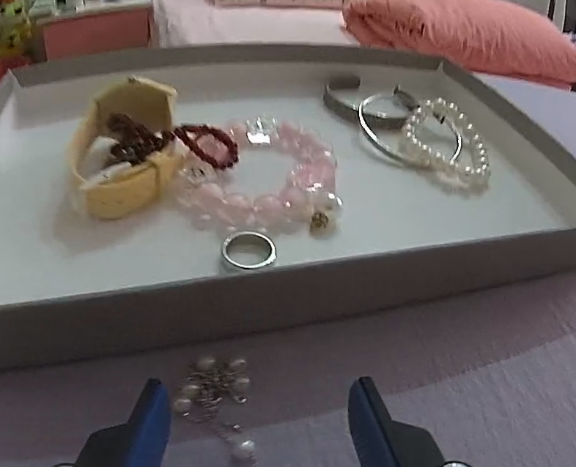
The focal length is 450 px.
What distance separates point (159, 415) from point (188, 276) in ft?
0.25

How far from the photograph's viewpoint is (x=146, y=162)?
0.617 feet

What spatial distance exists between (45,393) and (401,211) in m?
0.18

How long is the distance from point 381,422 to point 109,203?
0.14 m

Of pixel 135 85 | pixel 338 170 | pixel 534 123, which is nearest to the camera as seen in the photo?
pixel 135 85

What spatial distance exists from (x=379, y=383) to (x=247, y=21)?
58.94 inches

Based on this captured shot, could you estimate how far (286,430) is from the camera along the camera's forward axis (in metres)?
0.13

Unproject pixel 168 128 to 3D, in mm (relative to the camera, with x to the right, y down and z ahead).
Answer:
(-58, -52, 211)

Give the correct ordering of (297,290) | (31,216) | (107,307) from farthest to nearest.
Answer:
1. (31,216)
2. (297,290)
3. (107,307)

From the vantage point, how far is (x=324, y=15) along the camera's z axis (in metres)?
1.58

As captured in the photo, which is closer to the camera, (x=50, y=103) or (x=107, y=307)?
(x=107, y=307)

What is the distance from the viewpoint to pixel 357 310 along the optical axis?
0.16 meters

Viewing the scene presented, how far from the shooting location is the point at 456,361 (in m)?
0.16

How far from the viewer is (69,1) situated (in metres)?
1.51

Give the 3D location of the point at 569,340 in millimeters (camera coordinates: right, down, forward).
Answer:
(127, 44, 170)

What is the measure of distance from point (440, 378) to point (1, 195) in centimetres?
21.8

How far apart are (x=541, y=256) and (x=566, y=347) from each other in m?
0.04

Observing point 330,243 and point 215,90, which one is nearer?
point 330,243

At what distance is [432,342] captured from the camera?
0.16 m

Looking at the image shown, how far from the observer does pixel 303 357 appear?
0.15 metres

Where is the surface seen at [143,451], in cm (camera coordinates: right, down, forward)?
(-3.1, 4.6, 8.5)

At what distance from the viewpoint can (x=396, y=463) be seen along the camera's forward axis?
0.257 ft

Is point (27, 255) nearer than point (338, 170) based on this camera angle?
Yes
